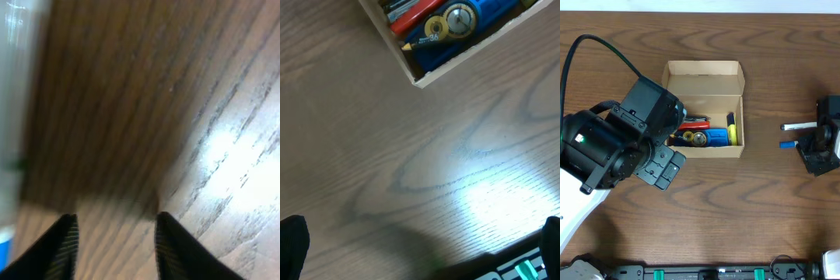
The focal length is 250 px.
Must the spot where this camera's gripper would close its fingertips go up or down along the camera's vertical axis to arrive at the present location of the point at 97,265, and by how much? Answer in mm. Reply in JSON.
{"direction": "down", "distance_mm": 24}

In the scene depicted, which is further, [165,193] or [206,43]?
[165,193]

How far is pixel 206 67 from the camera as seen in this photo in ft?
0.27

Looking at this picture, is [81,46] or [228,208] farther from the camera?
[228,208]

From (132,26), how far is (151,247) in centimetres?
8.8

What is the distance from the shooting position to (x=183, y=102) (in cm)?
8.5

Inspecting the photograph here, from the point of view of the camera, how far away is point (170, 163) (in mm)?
94

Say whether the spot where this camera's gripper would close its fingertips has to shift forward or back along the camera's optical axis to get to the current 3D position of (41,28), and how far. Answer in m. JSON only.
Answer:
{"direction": "back", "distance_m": 0.019}

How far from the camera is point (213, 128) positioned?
0.289ft

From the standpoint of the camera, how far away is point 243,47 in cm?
7.8

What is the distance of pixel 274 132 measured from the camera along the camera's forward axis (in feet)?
0.29

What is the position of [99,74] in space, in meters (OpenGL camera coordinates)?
(-0.013, 0.021, -0.081)

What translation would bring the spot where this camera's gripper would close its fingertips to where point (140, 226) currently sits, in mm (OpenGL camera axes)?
(10, -2, -11)

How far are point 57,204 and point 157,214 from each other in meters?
0.04

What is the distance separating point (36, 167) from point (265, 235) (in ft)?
0.31

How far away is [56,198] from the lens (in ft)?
0.33

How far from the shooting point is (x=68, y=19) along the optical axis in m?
0.07

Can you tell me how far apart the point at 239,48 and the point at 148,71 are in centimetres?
2.8

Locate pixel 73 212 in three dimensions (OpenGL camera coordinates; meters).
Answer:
(-0.028, -0.030, -0.103)

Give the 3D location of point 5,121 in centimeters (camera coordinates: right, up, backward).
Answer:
(-4.9, 0.7, -8.7)

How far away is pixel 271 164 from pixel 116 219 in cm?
6.2

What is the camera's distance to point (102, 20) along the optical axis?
75 millimetres

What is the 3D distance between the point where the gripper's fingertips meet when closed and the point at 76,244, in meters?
0.02
